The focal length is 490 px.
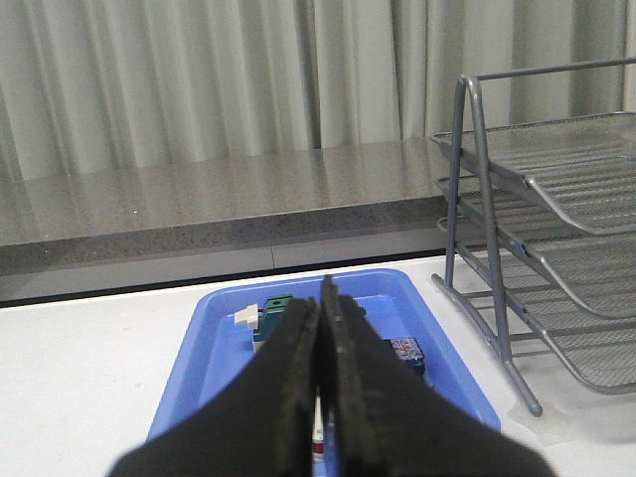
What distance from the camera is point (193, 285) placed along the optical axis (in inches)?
29.26

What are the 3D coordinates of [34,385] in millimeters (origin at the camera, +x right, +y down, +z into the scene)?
(-307, 182, 531)

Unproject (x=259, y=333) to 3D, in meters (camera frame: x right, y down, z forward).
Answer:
(-0.064, 0.126, 0.527)

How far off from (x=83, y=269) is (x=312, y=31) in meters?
0.843

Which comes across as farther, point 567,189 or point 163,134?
point 163,134

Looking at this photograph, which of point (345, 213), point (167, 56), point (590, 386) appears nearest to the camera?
point (590, 386)

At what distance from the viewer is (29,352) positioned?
1.972 feet

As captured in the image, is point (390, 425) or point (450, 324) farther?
point (450, 324)

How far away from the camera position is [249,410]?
0.230 feet

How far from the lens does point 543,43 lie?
4.314 ft

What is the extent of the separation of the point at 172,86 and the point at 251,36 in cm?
24.9

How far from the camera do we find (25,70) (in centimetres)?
124.4

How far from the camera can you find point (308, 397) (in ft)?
0.284

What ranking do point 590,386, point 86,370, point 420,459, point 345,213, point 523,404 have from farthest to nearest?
point 345,213 → point 86,370 → point 523,404 → point 590,386 → point 420,459

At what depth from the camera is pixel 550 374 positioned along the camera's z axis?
0.452 metres

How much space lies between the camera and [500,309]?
451mm

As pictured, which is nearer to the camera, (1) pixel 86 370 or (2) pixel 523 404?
(2) pixel 523 404

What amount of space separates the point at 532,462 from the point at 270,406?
0.035 m

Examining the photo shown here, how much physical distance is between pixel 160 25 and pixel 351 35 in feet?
1.591

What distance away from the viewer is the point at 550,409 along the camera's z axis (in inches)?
16.03

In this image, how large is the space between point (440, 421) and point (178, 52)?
52.33 inches

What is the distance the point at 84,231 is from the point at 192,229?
172 mm

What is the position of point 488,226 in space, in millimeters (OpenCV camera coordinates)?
(155, 9, 446)
